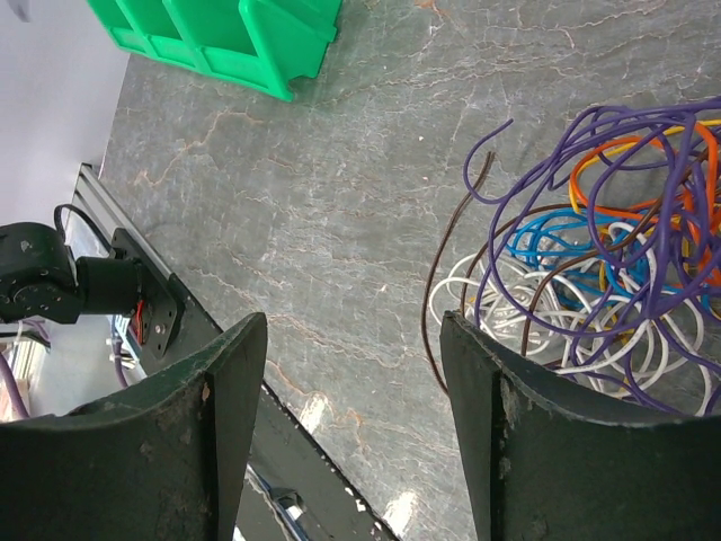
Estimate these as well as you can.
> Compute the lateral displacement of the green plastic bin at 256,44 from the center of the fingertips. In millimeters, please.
left: 62 mm
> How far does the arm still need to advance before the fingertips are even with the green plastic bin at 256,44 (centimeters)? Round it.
22 cm
